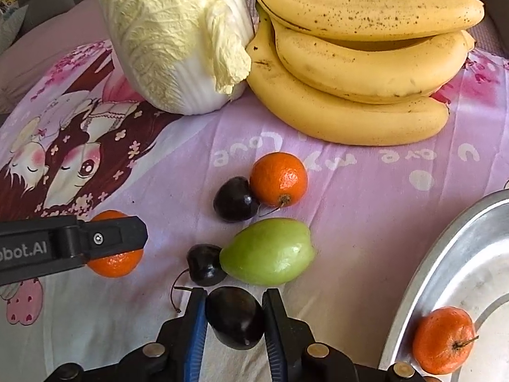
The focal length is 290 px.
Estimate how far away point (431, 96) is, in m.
0.194
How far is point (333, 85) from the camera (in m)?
0.166
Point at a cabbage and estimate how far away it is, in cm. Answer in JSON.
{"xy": [175, 15], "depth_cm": 13.7}
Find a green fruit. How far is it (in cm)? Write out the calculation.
Location: (274, 250)
Endpoints: (221, 264), (310, 242)
Size in pixels = sqrt((310 - 221)**2 + (264 - 242)**2) = 92 px
True size ~ 5.3 cm
Distance = focal length * true size / size in pixels = 290 * 5.3 / 92 = 16.7 cm
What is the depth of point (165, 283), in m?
0.191
